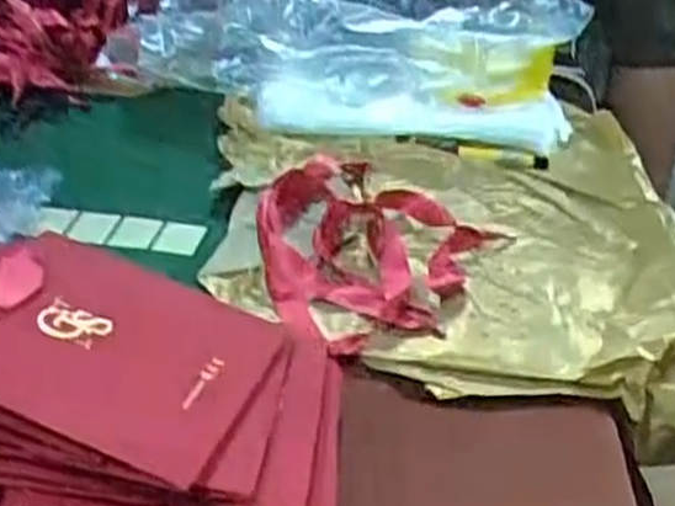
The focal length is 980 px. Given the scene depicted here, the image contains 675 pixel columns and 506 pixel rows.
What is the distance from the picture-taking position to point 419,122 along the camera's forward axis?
0.825 metres

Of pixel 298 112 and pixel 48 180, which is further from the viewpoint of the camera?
pixel 298 112

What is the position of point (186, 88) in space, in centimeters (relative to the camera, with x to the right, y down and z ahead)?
(-12.6, -13.8, 82.1)

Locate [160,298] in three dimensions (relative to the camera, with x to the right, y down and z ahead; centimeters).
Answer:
(-8.9, 2.3, 49.7)

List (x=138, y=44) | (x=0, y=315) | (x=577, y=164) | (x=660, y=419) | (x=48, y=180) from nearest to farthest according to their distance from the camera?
(x=0, y=315) → (x=660, y=419) → (x=48, y=180) → (x=577, y=164) → (x=138, y=44)

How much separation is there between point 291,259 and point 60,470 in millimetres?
252

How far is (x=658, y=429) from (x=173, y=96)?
46.9 cm

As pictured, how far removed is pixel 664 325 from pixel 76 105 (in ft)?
1.711

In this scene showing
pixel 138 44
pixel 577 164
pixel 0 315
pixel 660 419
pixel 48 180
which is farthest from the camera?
pixel 138 44

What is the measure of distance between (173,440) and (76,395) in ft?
0.179

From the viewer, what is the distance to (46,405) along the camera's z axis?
456mm

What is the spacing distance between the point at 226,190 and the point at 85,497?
330 mm

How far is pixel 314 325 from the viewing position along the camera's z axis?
23.62 inches

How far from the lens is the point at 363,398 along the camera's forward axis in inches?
21.40

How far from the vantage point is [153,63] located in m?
0.843

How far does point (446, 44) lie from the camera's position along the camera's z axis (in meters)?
0.820

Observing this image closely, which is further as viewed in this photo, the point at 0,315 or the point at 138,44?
the point at 138,44

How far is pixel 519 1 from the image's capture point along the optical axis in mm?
930

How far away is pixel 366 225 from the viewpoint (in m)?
0.683

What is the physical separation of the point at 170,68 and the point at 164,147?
0.070 meters

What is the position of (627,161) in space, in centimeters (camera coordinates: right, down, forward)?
(23.5, -7.4, 78.3)

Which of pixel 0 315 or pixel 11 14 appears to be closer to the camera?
pixel 0 315

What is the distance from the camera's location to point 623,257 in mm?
662
